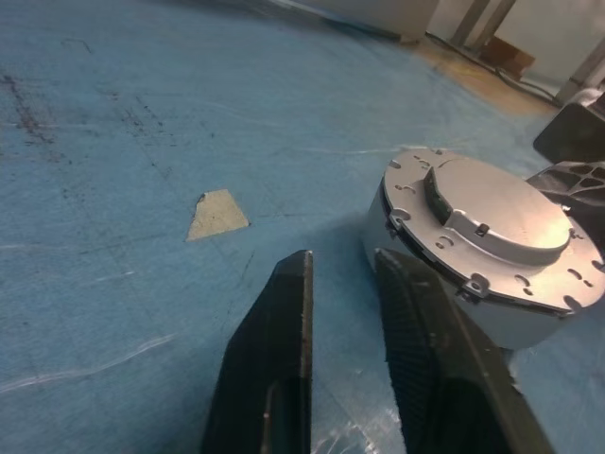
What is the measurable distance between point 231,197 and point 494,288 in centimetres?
11.1

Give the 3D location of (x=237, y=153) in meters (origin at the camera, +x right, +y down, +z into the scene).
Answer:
(-0.034, -0.040, 0.196)

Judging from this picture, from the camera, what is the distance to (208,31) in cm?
32.8

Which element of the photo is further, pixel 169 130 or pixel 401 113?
pixel 401 113

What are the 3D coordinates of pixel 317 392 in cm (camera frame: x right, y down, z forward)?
(0.4, 4.9, 11.2)

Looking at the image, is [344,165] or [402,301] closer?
[402,301]

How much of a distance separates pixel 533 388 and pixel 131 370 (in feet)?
0.511

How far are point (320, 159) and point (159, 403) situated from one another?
0.549 feet

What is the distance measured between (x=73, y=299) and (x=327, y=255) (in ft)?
0.314

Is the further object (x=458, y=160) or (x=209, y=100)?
(x=209, y=100)

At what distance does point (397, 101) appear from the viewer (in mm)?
396

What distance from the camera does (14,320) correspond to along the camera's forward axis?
0.095 meters

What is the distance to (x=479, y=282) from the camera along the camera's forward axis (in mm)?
128

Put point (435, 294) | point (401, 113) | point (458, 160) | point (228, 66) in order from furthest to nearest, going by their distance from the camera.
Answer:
point (401, 113)
point (228, 66)
point (458, 160)
point (435, 294)

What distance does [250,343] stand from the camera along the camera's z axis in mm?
66

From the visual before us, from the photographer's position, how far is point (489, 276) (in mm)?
128

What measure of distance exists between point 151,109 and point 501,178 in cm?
17.8

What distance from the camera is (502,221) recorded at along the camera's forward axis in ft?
0.462

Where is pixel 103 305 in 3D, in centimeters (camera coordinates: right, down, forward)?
(-5.8, 2.2, 10.7)

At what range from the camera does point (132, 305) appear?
110 mm

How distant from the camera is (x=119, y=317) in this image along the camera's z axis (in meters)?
0.107

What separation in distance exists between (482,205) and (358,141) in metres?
0.141

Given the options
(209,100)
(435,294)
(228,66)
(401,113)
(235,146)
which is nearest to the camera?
(435,294)
